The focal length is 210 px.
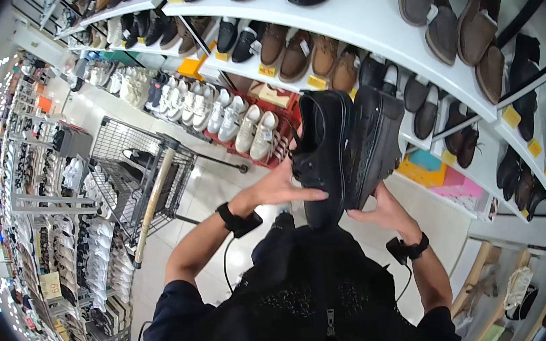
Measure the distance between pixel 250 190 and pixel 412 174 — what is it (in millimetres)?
1245

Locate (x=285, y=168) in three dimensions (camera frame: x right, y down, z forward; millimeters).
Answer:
(22, -4, 376)

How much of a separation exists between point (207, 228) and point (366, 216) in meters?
0.308

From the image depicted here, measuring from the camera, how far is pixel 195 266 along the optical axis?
0.362 meters

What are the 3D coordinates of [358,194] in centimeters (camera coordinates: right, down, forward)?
(15.7, 4.5, 35.8)

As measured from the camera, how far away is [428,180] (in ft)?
3.690

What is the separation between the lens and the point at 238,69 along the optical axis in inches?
35.72

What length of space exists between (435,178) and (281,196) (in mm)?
1275

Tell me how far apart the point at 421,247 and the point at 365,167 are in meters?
0.215

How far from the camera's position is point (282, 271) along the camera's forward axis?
31.8 cm

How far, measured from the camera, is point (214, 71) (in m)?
1.121

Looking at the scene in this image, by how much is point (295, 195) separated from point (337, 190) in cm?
8.6

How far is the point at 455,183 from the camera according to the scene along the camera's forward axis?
3.239 ft

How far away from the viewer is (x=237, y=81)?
4.467 ft

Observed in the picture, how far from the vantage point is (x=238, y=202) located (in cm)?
38.0

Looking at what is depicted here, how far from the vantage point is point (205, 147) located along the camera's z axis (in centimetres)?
155.7

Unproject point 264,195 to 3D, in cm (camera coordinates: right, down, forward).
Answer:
(-1.6, 4.5, 37.7)

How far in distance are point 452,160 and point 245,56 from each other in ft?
3.452
